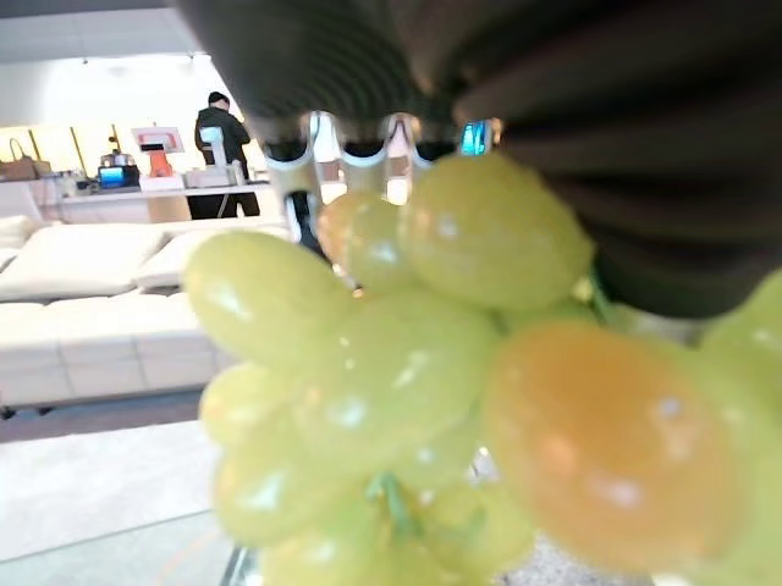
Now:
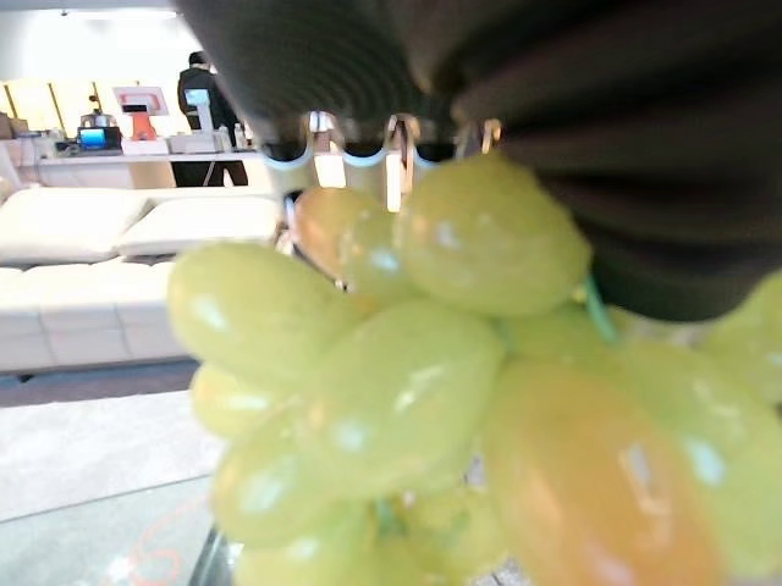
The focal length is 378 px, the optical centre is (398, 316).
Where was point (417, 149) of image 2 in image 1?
on the gripper
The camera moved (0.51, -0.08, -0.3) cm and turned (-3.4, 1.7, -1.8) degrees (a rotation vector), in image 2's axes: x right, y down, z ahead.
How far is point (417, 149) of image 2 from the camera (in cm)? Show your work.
Match in image 1: it moves with the camera, so can't triangulate
Depth ≈ 9.8 cm
